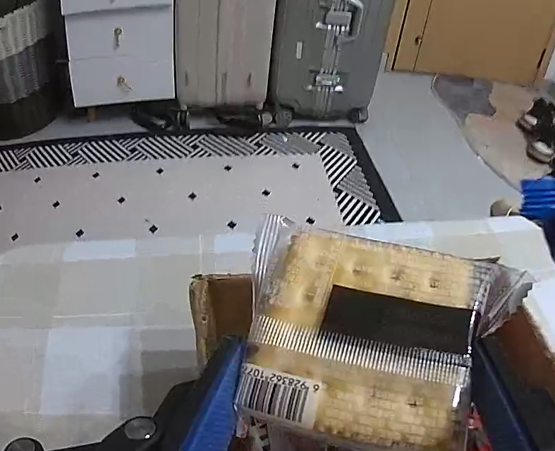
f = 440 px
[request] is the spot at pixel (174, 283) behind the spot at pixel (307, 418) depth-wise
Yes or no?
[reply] Yes.
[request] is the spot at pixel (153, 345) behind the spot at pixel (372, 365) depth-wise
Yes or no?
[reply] Yes.
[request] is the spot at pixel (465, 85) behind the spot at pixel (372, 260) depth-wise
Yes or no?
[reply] Yes.
